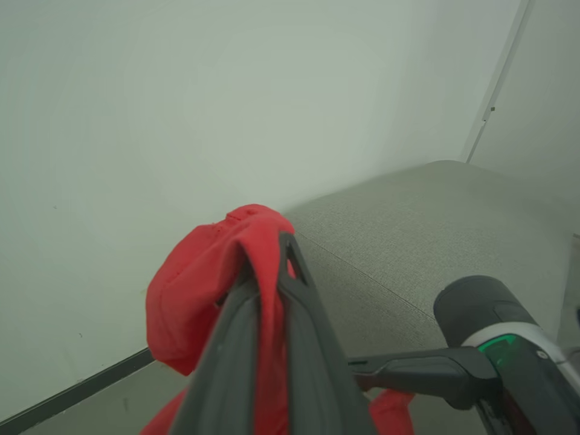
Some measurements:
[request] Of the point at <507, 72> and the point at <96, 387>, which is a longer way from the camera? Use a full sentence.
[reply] Between the point at <507, 72> and the point at <96, 387>, the object deeper in the scene is the point at <507, 72>.
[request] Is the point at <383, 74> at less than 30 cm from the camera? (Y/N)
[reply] N
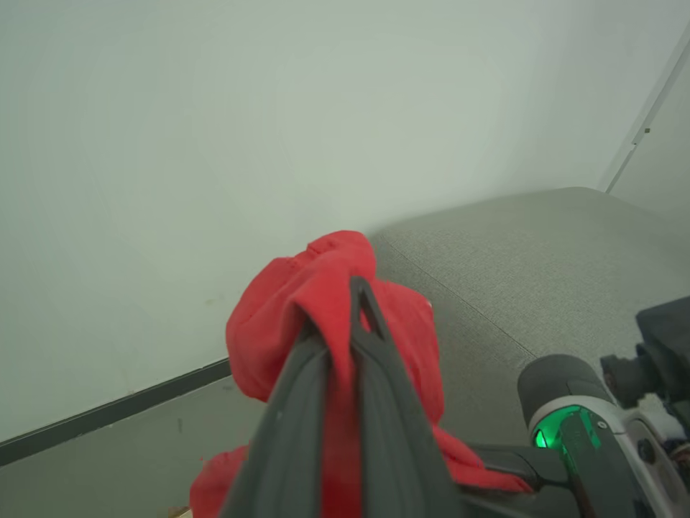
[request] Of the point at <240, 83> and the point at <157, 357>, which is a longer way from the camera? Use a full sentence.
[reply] Between the point at <240, 83> and the point at <157, 357>, the object deeper in the scene is the point at <157, 357>.
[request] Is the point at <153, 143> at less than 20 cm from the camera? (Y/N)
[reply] N
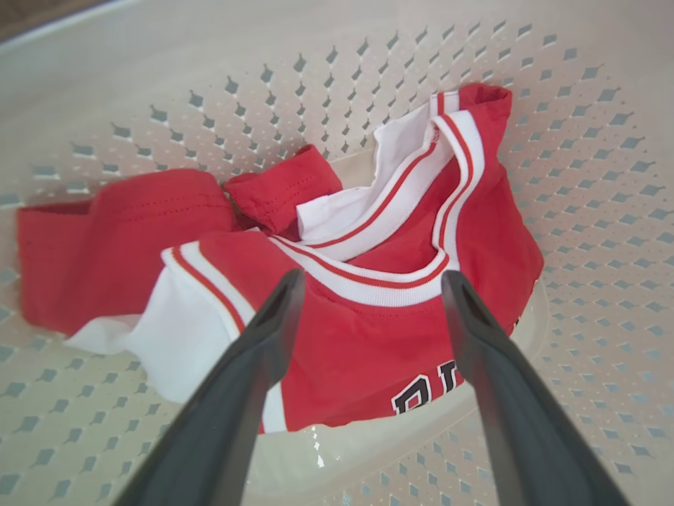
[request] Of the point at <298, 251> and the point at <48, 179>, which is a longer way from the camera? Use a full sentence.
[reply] Between the point at <298, 251> and the point at <48, 179>, the object deeper in the scene is the point at <298, 251>.
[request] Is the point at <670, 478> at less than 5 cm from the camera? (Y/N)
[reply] N
